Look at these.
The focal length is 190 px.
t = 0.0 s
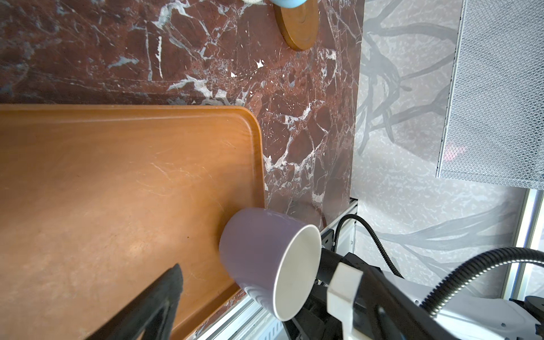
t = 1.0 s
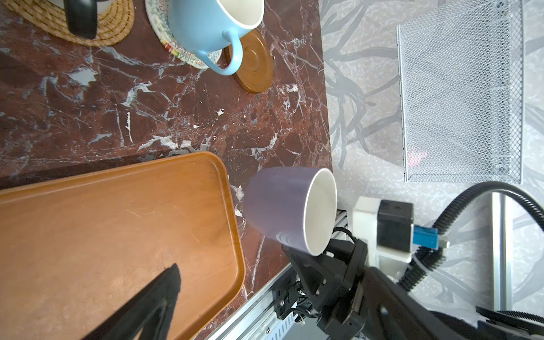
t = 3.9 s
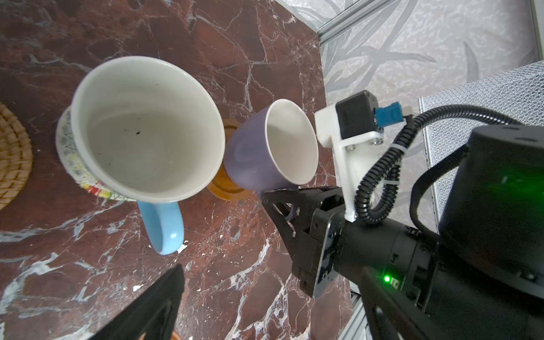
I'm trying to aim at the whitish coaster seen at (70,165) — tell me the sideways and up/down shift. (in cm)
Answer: 16.6cm to the left; 1.9cm up.
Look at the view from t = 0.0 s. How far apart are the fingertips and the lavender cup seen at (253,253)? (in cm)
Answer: 9.3cm.
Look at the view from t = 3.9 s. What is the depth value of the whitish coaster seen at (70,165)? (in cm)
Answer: 16.0cm.
